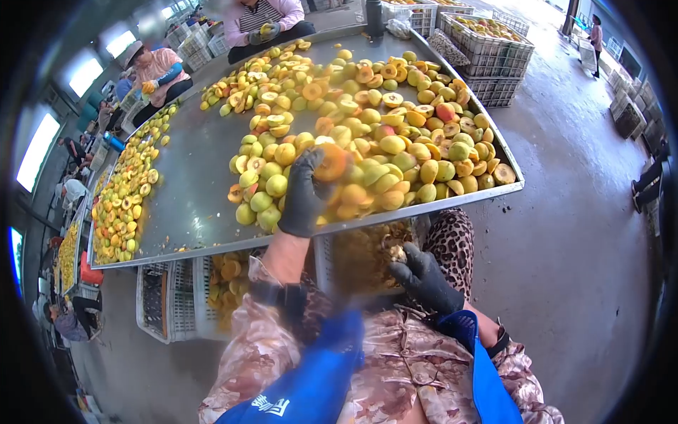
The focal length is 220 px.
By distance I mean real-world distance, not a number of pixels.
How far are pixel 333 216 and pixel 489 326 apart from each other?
40.4 cm

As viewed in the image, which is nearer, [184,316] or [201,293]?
[201,293]

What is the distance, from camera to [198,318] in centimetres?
65.8

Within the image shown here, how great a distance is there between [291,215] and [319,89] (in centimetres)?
52.5

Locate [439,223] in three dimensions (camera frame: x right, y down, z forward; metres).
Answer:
(0.250, 0.030, 0.505)

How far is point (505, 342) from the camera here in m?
0.24

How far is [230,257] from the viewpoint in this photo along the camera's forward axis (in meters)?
0.69

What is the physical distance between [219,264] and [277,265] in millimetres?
559

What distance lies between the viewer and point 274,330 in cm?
26.8

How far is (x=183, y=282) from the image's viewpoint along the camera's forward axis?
2.678 feet

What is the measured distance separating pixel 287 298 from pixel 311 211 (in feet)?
0.48

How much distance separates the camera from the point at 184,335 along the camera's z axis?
2.280ft

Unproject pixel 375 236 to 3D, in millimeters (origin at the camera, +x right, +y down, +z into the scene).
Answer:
(139, 92, 815)

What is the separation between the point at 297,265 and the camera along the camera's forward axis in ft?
1.16

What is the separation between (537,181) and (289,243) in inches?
54.10

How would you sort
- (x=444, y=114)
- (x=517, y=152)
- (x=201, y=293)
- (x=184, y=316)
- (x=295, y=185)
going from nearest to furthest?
(x=295, y=185)
(x=444, y=114)
(x=201, y=293)
(x=184, y=316)
(x=517, y=152)

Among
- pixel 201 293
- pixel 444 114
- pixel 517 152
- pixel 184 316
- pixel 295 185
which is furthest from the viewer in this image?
pixel 517 152

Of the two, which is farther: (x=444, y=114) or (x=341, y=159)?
(x=444, y=114)

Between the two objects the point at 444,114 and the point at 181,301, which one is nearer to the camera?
the point at 444,114

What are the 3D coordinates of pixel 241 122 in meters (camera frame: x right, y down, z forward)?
(-0.396, -0.359, 0.763)

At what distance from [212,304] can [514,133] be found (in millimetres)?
2026

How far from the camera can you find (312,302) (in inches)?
19.46

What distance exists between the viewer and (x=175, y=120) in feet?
3.16
